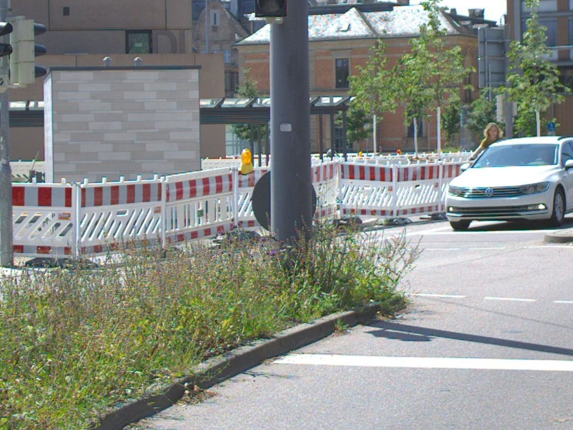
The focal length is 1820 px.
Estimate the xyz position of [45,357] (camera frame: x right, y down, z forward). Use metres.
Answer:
(-1.33, 0.79, 10.12)

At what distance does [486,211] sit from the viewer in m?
29.1

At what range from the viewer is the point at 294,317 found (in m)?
13.0

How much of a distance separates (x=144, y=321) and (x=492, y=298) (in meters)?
6.62

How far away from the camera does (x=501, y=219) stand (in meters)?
29.0

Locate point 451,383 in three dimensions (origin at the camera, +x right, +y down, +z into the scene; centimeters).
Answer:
(102, 104, 1136)

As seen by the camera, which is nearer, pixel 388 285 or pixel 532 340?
pixel 532 340

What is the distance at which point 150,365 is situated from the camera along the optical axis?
10404mm

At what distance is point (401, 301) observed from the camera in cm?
1503

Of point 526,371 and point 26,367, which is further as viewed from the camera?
point 526,371

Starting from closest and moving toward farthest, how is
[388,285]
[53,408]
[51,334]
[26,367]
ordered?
[53,408] → [26,367] → [51,334] → [388,285]

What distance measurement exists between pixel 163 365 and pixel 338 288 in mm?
4538

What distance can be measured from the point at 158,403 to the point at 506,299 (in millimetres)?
7700

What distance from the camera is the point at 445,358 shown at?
12.6 metres

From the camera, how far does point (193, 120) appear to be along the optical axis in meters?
33.6

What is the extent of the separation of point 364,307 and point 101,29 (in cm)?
5729

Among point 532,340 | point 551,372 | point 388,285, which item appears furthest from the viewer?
point 388,285

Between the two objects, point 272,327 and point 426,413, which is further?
point 272,327

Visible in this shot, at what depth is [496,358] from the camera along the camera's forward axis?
12623 mm

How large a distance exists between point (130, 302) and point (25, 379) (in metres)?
1.74

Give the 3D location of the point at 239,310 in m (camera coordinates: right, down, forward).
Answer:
(-0.31, 0.63, 12.20)

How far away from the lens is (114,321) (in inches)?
412

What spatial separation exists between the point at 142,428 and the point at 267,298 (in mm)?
3105
